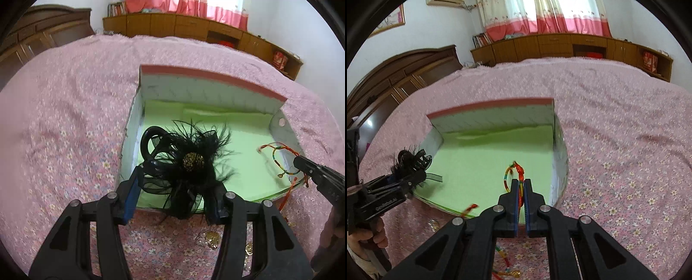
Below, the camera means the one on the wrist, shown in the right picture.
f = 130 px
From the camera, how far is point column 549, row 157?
20.7 cm
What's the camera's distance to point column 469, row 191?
19.3 cm
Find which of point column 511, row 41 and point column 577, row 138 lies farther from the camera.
point column 511, row 41
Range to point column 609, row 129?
20.8 cm
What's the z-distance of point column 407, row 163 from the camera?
16.0 cm
